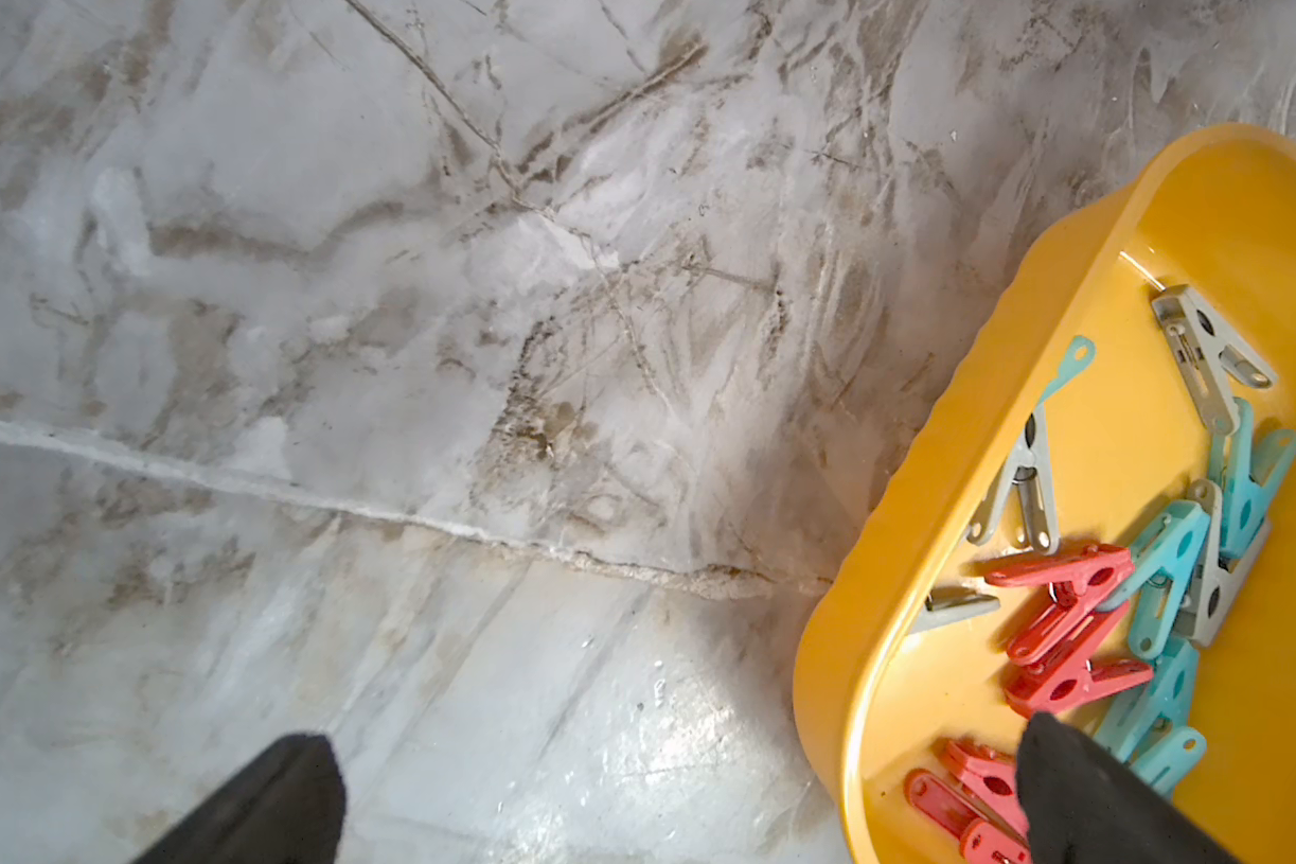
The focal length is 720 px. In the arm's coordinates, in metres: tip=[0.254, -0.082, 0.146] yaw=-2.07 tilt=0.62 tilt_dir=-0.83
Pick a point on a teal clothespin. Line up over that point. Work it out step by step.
Teal clothespin: pixel (1246, 471)
Going straight down, the gripper lands at: (586, 578)
Error right in the image: about 0.251 m
Error up in the image: about 0.027 m
Image right, in the arm's axes = (cos(yaw), sin(yaw)) = (cos(-2.07), sin(-2.07)) = (-0.479, -0.878)
Image up, in the arm's axes = (-sin(yaw), cos(yaw)) = (0.878, -0.479)
Move = error right * image right + error up * image up = 0.251 * (-0.479, -0.878) + 0.027 * (0.878, -0.479) = (-0.097, -0.233) m
Goal = tip + move = (0.254, -0.082) + (-0.097, -0.233) = (0.157, -0.315) m
Length of the move = sqrt((-0.097)^2 + (-0.233)^2) = 0.252 m
Lined up already (within 0.02 m)? 0.252 >= 0.02, so no
